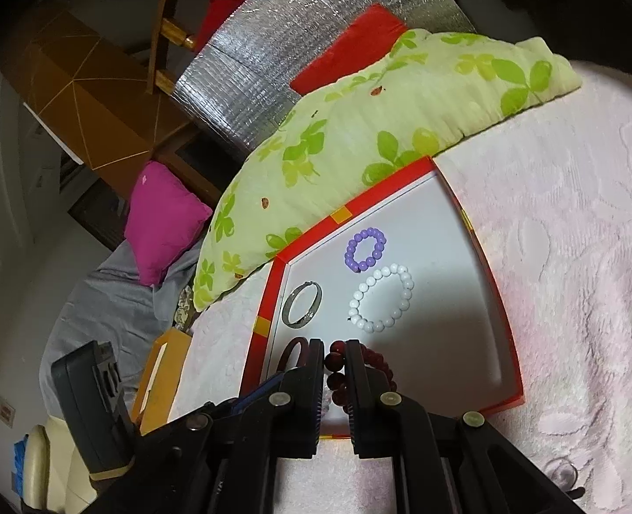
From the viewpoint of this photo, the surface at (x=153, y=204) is 80 centimetres away.
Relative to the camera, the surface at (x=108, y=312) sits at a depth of 73 centimetres.
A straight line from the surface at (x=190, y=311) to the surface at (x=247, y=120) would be 72 centimetres long.
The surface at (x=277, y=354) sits 30 centimetres from the camera.
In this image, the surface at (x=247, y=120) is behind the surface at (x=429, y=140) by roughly 62 centimetres.
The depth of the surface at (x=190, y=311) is 67 centimetres.
